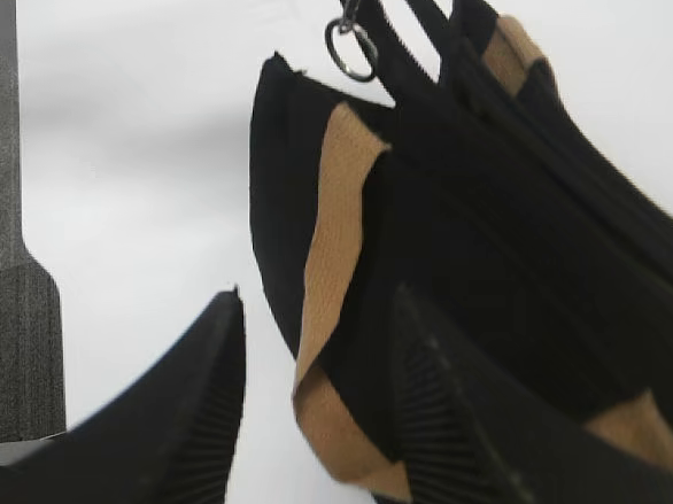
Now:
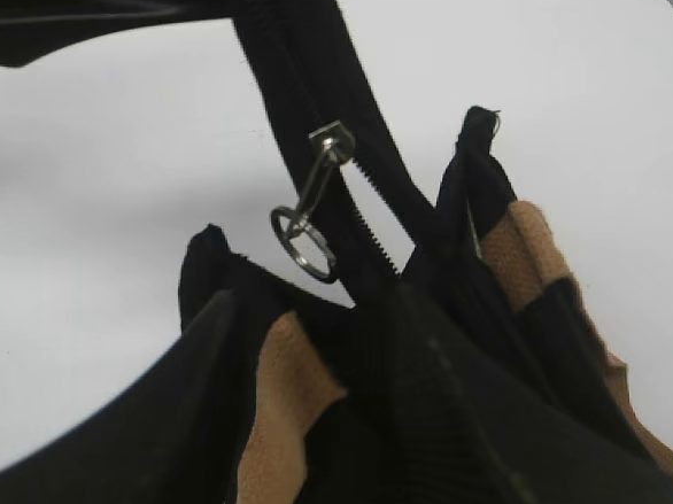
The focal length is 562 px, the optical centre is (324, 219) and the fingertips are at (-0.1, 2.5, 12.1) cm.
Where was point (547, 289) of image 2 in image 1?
[529, 71]
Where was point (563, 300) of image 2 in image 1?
[542, 78]
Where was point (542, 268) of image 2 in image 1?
[523, 57]
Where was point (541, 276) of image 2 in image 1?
[523, 62]
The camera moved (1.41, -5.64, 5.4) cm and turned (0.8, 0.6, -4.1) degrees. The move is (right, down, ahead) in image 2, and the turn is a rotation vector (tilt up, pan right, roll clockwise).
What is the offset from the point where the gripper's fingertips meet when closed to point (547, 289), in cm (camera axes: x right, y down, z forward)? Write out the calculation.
Same point in image 1: (529, 71)
Lens distortion: small
Corrected for the turn = (529, 71) rotated by (-0.8, -0.6, 4.1) degrees = (531, 95)
Shift in y = 95 - 289 = -194 px
Pixels from centre = 95 - 219 = -124 px
Depth = (focal length * move down - pixels from centre * move ahead) / shift = (562 * (-5.64) - (-124) * 5.4) / (-194) = (-3169.68 - (-669.6)) / (-194) = -2500.08 / (-194) = 12.9 cm
Right of the camera = (x - centre x) * depth / focal length = (547 - 324) * 12.9 / 562 = 5.1 cm
Down from the camera = (y - centre y) * depth / focal length = (289 - 219) * 12.9 / 562 = 1.6 cm
Offset = (right, down, depth) - fingertips = (5.1, 1.6, 12.9) - (-0.1, 2.5, 12.1) = (5.2, -0.9, 0.8) cm
Between the fingers? no
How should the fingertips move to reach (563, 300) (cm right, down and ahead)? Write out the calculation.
Same point in image 1: (542, 78)
Lens distortion: small
Corrected for the turn = (542, 78) rotated by (-0.8, -0.6, 4.1) degrees = (544, 102)
Shift in y = 102 - 300 = -198 px
Pixels from centre = 102 - 219 = -117 px
Depth = (focal length * move down - pixels from centre * move ahead) / shift = (562 * (-5.64) - (-117) * 5.4) / (-198) = (-3169.68 - (-631.8)) / (-198) = -2537.88 / (-198) = 12.8 cm
Right of the camera = (x - centre x) * depth / focal length = (563 - 324) * 12.8 / 562 = 5.4 cm
Down from the camera = (y - centre y) * depth / focal length = (300 - 219) * 12.8 / 562 = 1.8 cm
Offset = (right, down, depth) - fingertips = (5.4, 1.8, 12.8) - (-0.1, 2.5, 12.1) = (5.5, -0.7, 0.7) cm
Between the fingers? no
